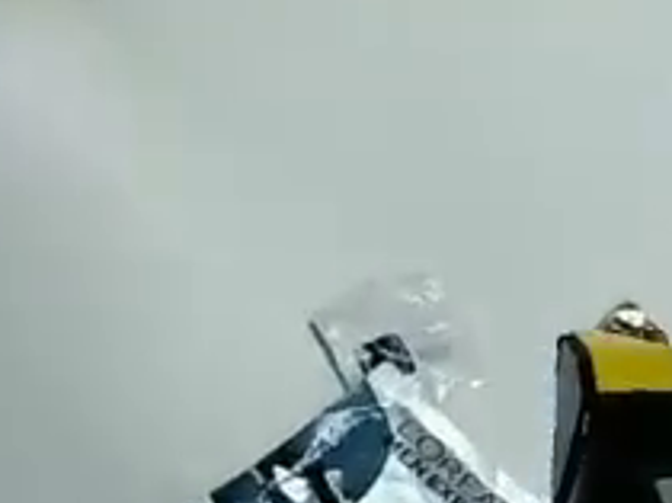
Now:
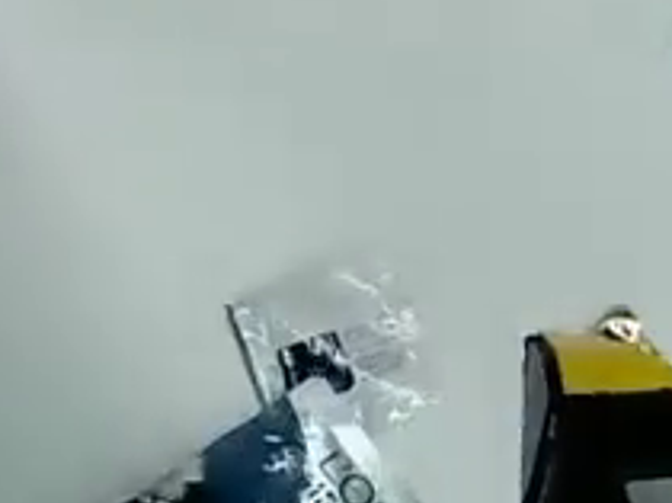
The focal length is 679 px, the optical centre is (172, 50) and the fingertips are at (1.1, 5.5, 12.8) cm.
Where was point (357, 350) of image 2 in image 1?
[415, 345]
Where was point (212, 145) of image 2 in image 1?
[281, 208]
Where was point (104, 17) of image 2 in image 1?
[180, 123]
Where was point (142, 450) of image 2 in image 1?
[248, 433]
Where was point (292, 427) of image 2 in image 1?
[373, 402]
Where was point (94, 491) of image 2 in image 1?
[219, 465]
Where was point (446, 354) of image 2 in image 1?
[485, 347]
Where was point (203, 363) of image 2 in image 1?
[295, 363]
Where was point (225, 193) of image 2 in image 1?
[296, 241]
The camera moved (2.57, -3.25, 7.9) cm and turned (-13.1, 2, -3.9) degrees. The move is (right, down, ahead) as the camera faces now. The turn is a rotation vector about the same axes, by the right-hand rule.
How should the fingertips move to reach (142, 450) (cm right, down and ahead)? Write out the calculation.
In image 1: (248, 433)
Lens distortion: significant, but it mostly cancels in the depth
With the camera's turn undone = (248, 433) rotated by (13.1, -2, 3.9) degrees = (199, 251)
Shift in y = 251 - 450 = -199 px
Pixels from centre = 251 - 50 = 201 px
Depth = (focal length × move down - pixels from centre × move ahead) / shift = (679 × (-3.25) - 201 × 7.9) / (-199) = (-2206.75 - 1587.9) / (-199) = -3794.65 / (-199) = 19.1 cm
Right of the camera ≈ -1.0 cm
Down from the camera ≈ 12.8 cm
From the fingertips = (right, down, depth) - fingertips = (-1.0, 12.8, 19.1) - (1.1, 5.5, 12.8) = (-2.1, 7.3, 6.3) cm
Between the fingers? no
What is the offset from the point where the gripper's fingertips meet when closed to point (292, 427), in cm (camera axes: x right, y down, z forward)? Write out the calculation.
In image 1: (373, 402)
Lens distortion: significant, but it mostly cancels in the depth
With the camera's turn undone = (373, 402) rotated by (13.1, -2, 3.9) degrees = (314, 232)
Shift in y = 232 - 427 = -195 px
Pixels from centre = 232 - 50 = 182 px
Depth = (focal length × move down - pixels from centre × move ahead) / shift = (679 × (-3.25) - 182 × 7.9) / (-195) = (-2206.75 - 1437.8) / (-195) = -3644.55 / (-195) = 18.7 cm
Right of the camera ≈ 3.8 cm
Down from the camera ≈ 11.8 cm
From the fingertips = (right, down, depth) - fingertips = (3.8, 11.8, 18.7) - (1.1, 5.5, 12.8) = (2.7, 6.3, 5.9) cm
Between the fingers? no
